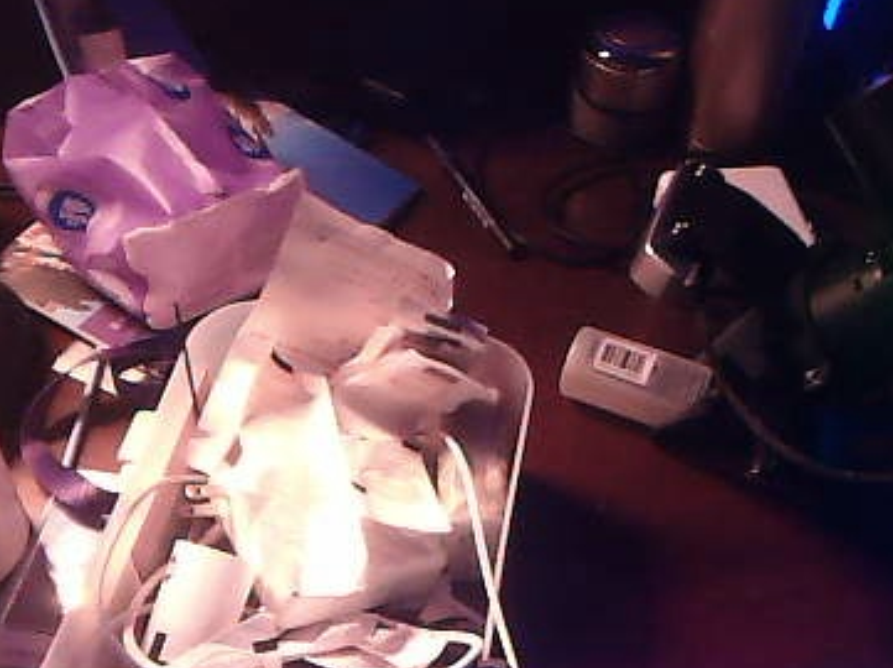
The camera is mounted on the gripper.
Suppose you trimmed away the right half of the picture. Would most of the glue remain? No
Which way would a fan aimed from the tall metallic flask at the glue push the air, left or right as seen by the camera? Left
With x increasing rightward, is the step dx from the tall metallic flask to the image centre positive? No
